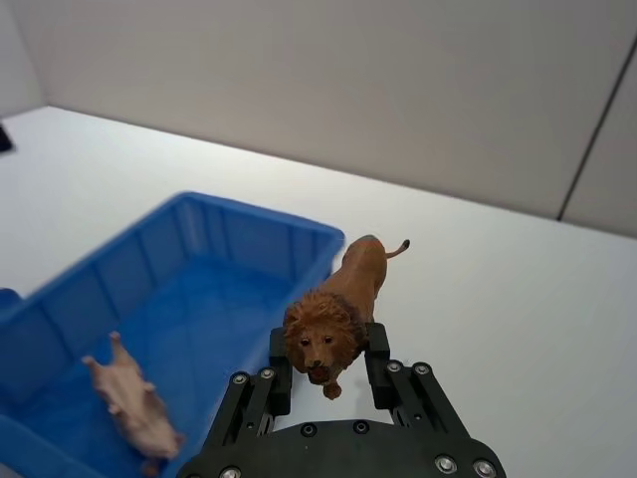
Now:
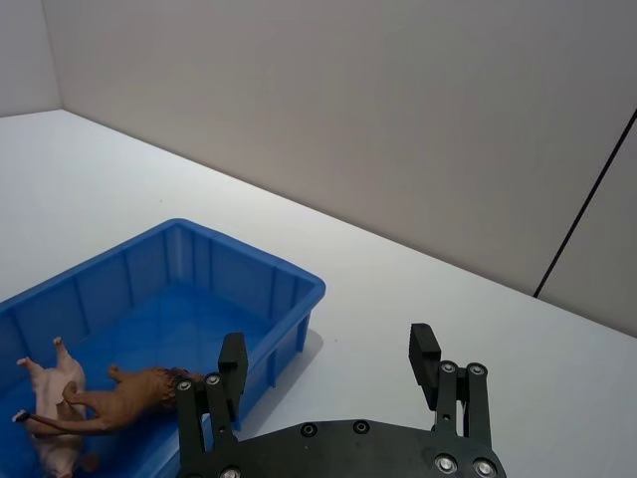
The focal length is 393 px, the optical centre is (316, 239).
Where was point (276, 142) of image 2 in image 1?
[270, 103]
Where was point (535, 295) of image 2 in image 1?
[559, 217]
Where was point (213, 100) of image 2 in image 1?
[199, 69]
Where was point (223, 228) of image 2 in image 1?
[231, 198]
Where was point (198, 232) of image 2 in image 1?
[208, 202]
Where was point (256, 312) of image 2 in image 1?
[278, 274]
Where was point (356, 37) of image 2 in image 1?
out of view
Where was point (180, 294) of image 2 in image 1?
[200, 267]
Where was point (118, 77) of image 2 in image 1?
[99, 62]
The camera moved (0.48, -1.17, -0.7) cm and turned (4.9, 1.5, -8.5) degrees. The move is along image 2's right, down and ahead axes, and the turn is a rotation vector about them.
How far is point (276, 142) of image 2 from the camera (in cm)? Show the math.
In image 1: (270, 103)
Lens distortion: small
With the camera's turn undone = (270, 103) rotated by (-4.9, -1.5, 8.5) degrees = (279, 133)
Disparity in y = 133 - 142 = -9 px, too small to triangulate
Depth ~ 61.1 cm
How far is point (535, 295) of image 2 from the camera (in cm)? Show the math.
In image 1: (559, 217)
Lens distortion: small
With the camera's turn undone = (559, 217) rotated by (-4.9, -1.5, 8.5) degrees = (544, 286)
Disparity in x = 544 - 535 = 9 px, too small to triangulate
Depth ~ 50.9 cm
